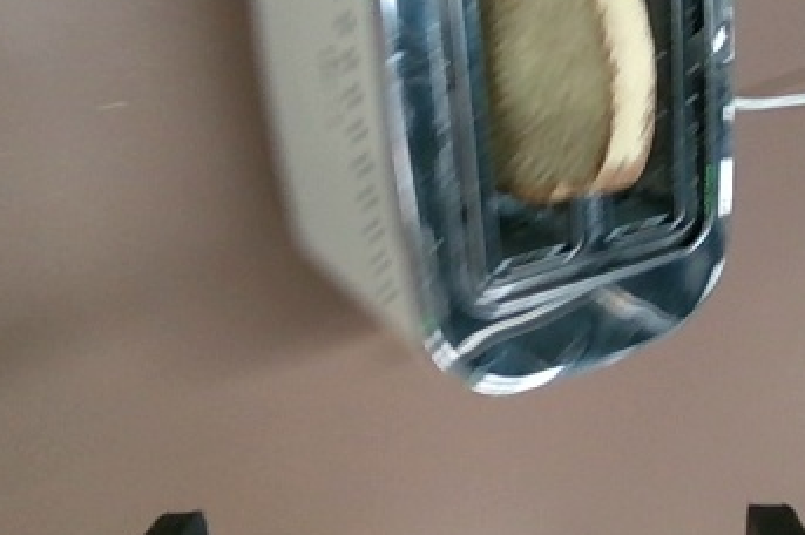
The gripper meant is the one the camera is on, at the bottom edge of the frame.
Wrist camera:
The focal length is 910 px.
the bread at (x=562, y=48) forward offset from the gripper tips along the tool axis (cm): 15.3
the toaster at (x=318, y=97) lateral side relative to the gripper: left
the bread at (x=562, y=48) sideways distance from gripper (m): right 0.019
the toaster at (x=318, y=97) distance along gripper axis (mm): 221
